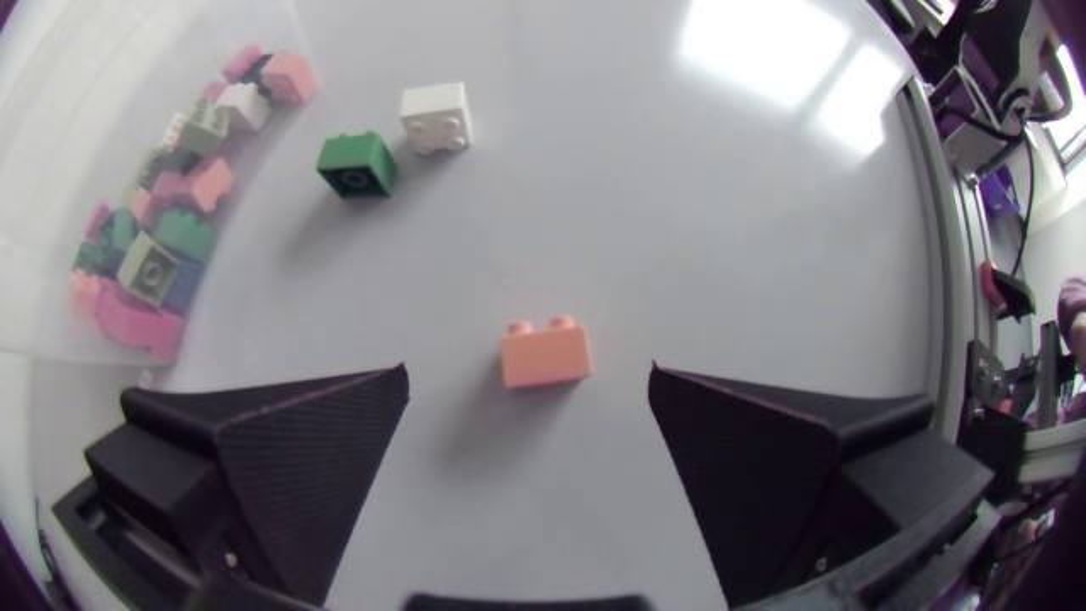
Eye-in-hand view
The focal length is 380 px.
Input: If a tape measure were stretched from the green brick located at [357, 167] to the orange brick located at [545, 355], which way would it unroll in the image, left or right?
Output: right
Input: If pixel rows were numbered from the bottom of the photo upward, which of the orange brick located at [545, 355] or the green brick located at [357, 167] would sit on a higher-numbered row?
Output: the green brick
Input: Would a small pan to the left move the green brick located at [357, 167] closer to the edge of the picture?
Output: no
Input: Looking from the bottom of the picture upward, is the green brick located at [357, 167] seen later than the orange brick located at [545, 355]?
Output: yes
